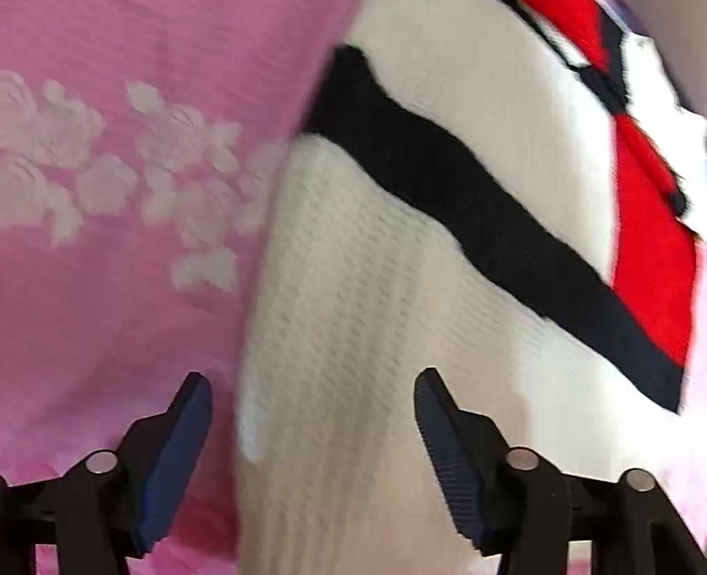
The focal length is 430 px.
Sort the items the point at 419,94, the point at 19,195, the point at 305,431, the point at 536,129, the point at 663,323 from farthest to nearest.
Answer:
the point at 663,323 → the point at 536,129 → the point at 419,94 → the point at 305,431 → the point at 19,195

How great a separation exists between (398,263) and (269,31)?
10.5cm

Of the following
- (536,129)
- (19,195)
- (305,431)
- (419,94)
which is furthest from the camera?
(536,129)

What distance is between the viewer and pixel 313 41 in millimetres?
153

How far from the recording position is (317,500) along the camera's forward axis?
129 mm

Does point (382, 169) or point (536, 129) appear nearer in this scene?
point (382, 169)

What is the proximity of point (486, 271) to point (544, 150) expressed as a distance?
0.101 meters

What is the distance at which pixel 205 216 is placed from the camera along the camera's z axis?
124mm

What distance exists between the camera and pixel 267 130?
0.452ft

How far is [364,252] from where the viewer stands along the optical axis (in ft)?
0.483

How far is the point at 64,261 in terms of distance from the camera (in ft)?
0.328

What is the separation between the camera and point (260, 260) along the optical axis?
5.16 inches

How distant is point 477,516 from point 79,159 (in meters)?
0.139

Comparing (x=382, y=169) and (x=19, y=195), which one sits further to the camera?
(x=382, y=169)

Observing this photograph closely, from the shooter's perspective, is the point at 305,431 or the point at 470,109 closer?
the point at 305,431

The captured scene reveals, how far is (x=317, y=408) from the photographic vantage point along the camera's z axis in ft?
0.438

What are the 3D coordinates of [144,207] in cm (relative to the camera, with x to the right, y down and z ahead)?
(-6.2, -2.4, 11.4)

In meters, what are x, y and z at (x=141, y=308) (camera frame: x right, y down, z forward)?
(-0.060, 0.006, 0.111)

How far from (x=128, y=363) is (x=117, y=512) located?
0.055 meters

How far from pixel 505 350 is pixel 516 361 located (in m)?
0.010

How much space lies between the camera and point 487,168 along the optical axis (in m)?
0.189

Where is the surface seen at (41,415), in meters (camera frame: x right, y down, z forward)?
(-0.086, 0.037, 0.091)
